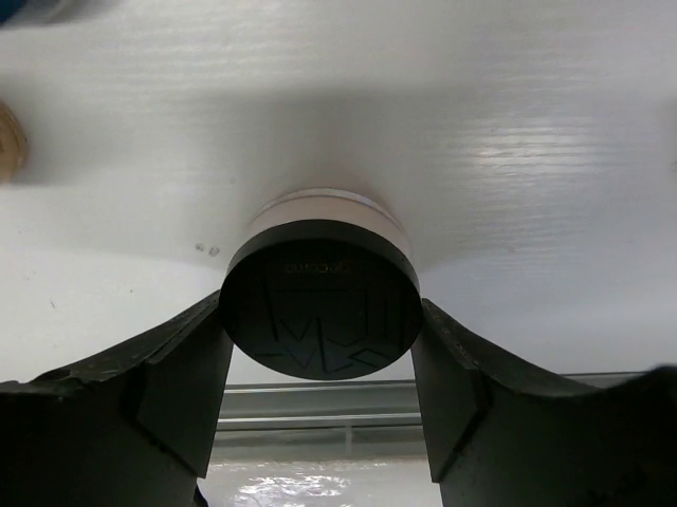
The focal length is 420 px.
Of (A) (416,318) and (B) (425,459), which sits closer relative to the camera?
(A) (416,318)

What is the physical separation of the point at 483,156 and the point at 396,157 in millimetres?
28

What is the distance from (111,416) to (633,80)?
0.152 metres

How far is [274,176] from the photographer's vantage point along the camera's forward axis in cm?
13.8

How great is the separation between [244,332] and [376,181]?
0.065 m

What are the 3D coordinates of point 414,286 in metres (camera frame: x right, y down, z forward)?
(0.021, 0.008, 0.118)

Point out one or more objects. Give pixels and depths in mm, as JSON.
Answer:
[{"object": "white table", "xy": [508, 127], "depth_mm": 126}, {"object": "round black compact", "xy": [318, 306], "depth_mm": 123}]

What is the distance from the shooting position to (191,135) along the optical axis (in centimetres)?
13.0

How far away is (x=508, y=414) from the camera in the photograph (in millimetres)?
64

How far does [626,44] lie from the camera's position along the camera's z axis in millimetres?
112

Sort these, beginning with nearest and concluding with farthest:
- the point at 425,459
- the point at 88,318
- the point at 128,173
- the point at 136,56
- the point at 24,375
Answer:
the point at 136,56 < the point at 128,173 < the point at 88,318 < the point at 24,375 < the point at 425,459

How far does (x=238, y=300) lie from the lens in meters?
0.124

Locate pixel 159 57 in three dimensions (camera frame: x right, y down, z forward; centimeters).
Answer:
(-5.1, -5.6, 11.6)

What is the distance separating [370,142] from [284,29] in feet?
0.132

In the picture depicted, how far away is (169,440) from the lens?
9.0cm

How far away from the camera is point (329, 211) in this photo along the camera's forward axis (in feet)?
0.404

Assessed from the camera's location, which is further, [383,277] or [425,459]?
[425,459]

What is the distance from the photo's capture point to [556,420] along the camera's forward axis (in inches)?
1.97
